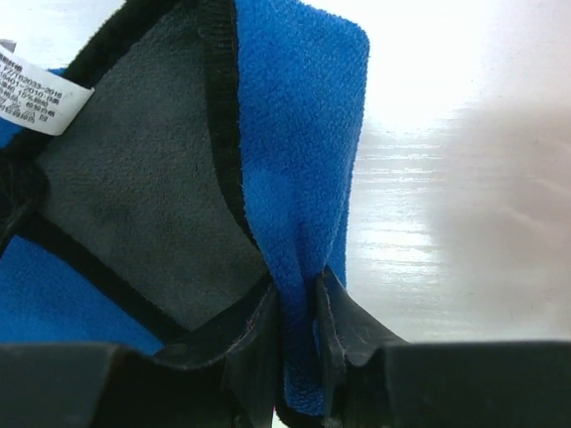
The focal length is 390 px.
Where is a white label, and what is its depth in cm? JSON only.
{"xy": [35, 98], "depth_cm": 13.2}
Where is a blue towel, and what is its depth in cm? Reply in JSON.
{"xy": [302, 54], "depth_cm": 11.4}
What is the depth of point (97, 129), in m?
0.143
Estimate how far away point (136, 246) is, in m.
0.152
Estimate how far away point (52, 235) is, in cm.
15.1
